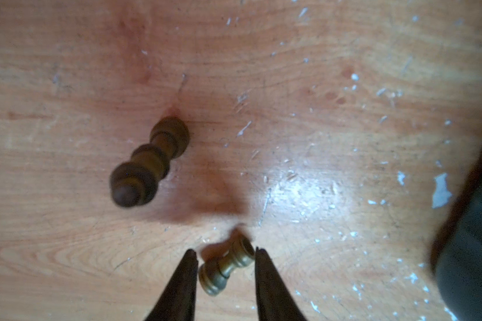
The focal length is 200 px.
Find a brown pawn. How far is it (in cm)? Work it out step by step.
Position in the image: (214, 273)
Edge pixels: (202, 287), (250, 242)
Size in pixels = √((250 − 202)² + (287 − 242)²) = 66 px
True size ≈ 3.5 cm
Depth = focal length × true size ÷ size in pixels = 200 × 3.5 ÷ 66 = 10.6 cm
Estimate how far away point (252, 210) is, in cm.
10.7
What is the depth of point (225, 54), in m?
0.08
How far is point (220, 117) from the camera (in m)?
0.09
